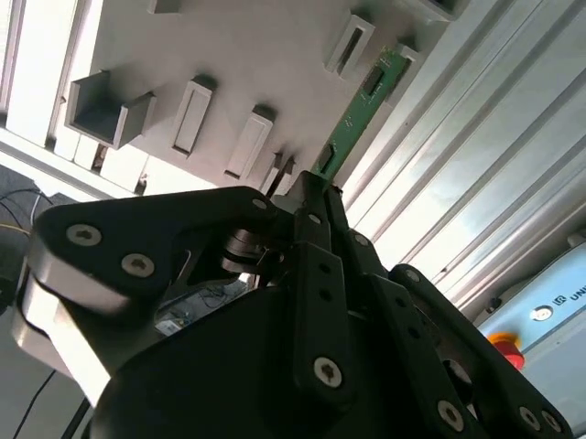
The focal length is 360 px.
* **further back: point <472, 233> or point <452, 338>:** point <472, 233>
* **lens-to-point <191, 91> distance (cm):** 25.3
* **point <522, 169> depth from viewpoint (cm):** 28.4
* **point <402, 303> distance to camera (cm):** 9.6
* **point <43, 240> camera depth (cm):** 6.9
* **camera-to-point <203, 155> distance (cm):** 28.8
* **spatial distance point <191, 91> to point <402, 303> (cm):** 21.6
